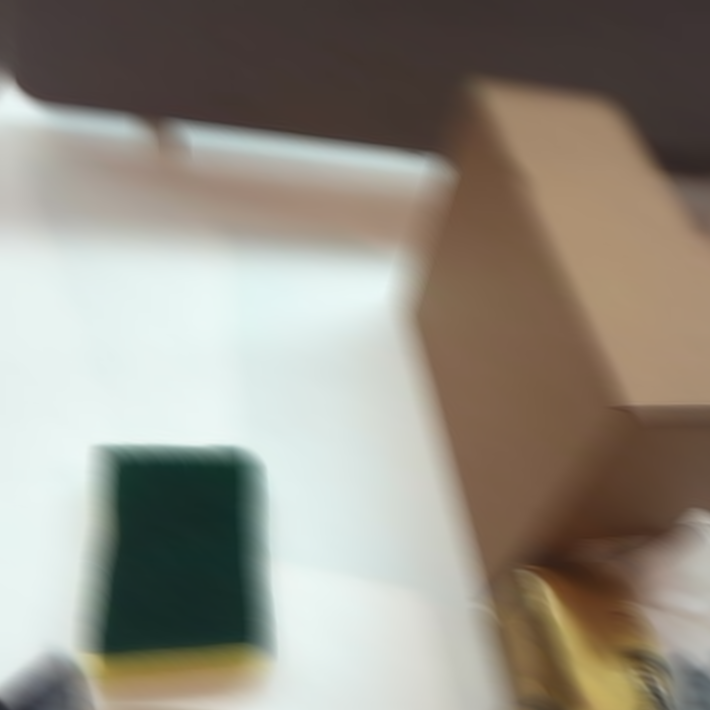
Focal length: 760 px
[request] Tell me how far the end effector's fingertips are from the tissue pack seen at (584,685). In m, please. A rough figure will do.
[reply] It's 0.26 metres.
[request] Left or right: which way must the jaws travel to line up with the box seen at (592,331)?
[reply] It's right for the box seen at (592,331).
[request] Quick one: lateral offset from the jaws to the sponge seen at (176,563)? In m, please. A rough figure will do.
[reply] 0.11 metres left or so.
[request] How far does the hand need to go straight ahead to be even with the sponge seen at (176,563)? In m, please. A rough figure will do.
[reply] About 0.20 metres along the axis.
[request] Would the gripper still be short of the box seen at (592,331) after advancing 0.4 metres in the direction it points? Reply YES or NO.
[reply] NO
